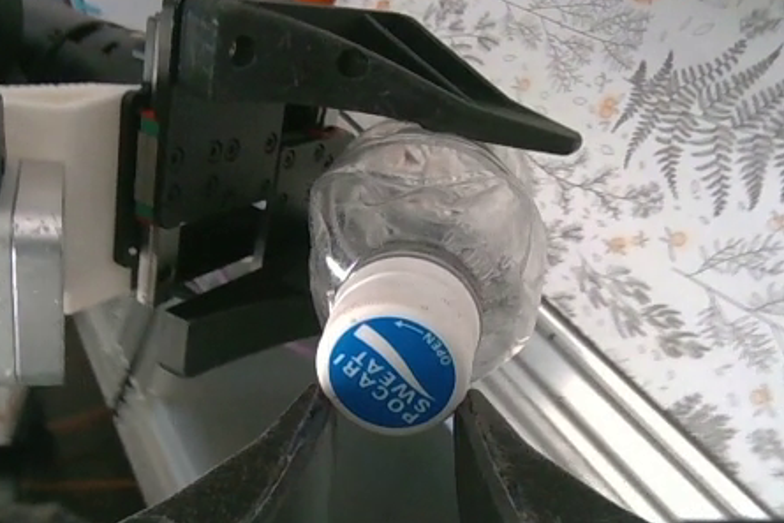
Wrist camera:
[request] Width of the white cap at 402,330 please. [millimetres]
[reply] 28mm.
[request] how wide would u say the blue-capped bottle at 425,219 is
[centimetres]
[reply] 5.8cm.
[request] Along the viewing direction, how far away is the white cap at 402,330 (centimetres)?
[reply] 12.4cm.
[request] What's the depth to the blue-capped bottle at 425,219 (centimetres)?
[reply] 15.9cm.
